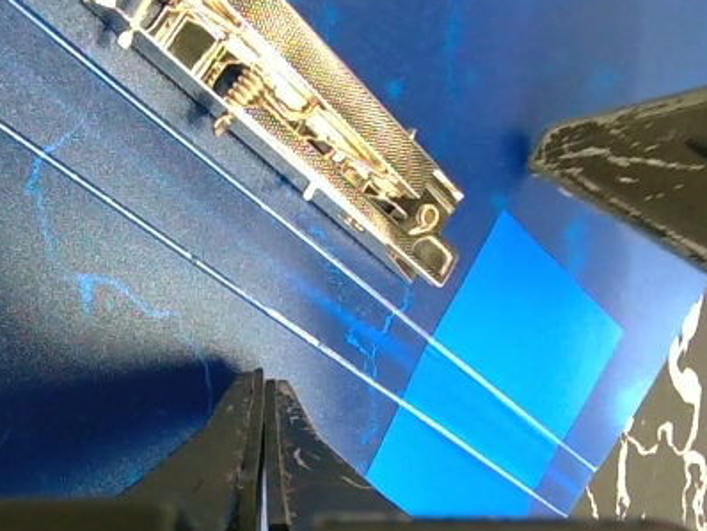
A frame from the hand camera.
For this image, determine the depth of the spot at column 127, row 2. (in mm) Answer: 127 mm
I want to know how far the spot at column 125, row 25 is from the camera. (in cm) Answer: 12.7 cm
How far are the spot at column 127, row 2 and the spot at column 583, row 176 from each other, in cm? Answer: 11.6 cm
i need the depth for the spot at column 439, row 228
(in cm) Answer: 18.3 cm
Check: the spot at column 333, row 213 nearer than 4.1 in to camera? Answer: No
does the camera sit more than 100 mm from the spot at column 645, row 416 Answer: Yes
